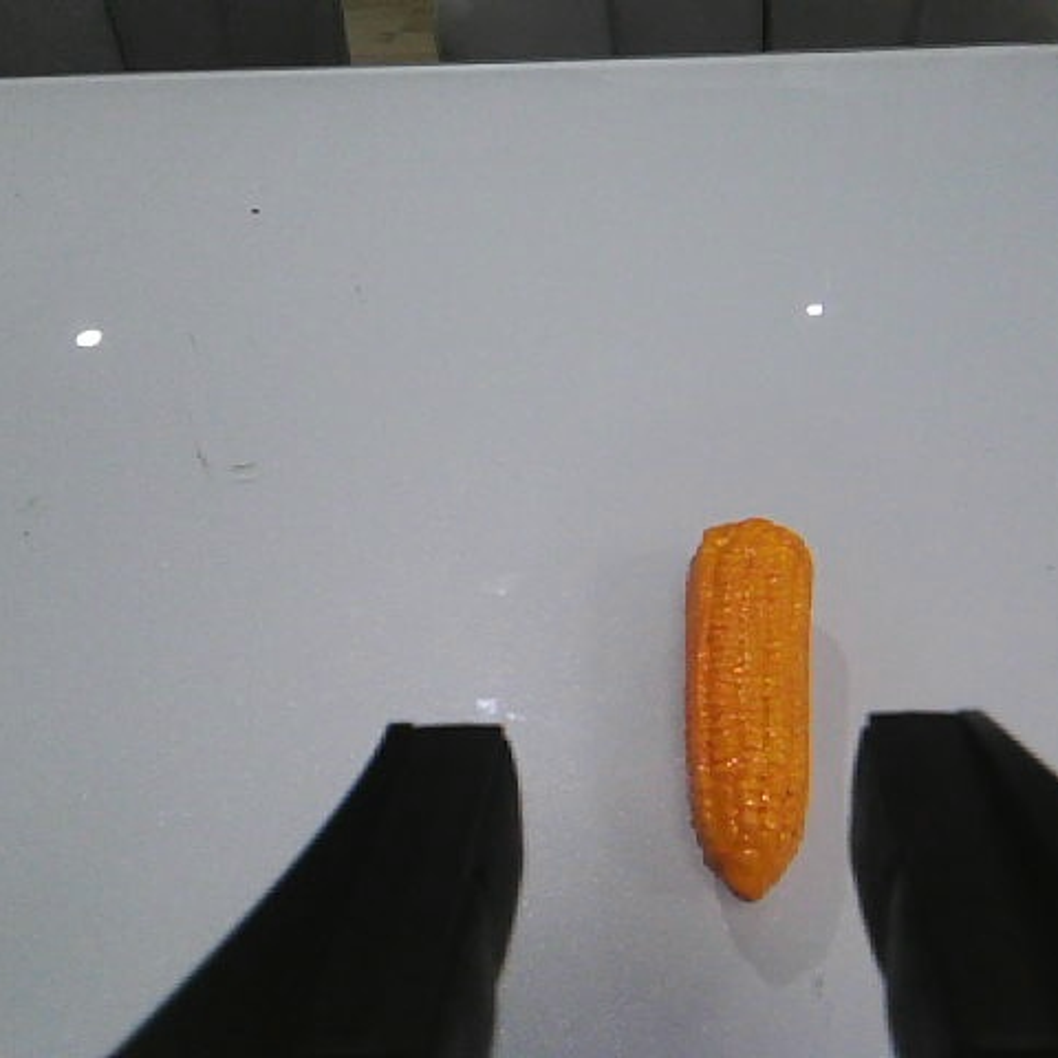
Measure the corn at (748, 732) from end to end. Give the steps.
Actual size ≈ 13.0 cm
Edge pixels: (748, 521), (748, 898)
Apparent size = 898 - 521 = 377 px
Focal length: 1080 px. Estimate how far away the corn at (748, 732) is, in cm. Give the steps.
Distance = focal length · actual size / apparent size = 1080 · 13.0 / 377 = 37.2 cm
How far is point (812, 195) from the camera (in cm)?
61.6
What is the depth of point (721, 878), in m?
0.34
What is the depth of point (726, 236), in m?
0.59
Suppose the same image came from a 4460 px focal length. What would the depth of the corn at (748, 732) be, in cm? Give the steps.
Distance = focal length · actual size / apparent size = 4460 · 13.0 / 377 = 153.8 cm
